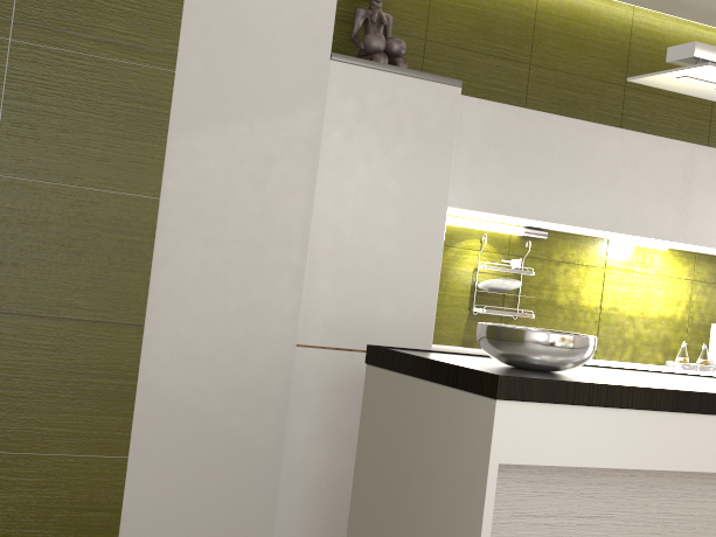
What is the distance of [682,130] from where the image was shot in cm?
487

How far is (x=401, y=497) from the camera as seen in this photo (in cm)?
264

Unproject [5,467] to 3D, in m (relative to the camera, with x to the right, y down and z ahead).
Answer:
(-1.08, 0.61, 3.15)

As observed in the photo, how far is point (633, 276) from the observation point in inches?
188

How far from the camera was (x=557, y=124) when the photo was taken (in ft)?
13.6

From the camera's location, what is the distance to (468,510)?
2.36 metres

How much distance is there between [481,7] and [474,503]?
2.62 m

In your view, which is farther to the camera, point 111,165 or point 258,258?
point 258,258

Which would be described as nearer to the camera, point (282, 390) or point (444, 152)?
point (282, 390)

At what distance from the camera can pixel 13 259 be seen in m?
3.13

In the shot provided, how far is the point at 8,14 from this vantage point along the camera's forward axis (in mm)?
3100

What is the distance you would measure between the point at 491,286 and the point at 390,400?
166 cm

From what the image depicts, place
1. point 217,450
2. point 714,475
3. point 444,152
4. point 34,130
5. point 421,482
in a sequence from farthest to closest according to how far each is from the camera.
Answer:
1. point 444,152
2. point 217,450
3. point 34,130
4. point 714,475
5. point 421,482

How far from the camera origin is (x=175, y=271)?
132 inches

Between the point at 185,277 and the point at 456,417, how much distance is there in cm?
126

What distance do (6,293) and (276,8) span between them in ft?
4.23

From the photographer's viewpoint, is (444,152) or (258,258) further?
(444,152)

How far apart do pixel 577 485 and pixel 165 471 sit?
138cm

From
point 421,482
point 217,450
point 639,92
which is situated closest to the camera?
point 421,482

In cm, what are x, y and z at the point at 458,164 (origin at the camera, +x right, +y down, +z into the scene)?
(38, -40, 397)

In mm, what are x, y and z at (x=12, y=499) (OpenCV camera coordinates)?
(-1061, 708, 3160)

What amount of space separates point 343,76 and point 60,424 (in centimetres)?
150

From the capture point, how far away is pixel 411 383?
8.71 feet
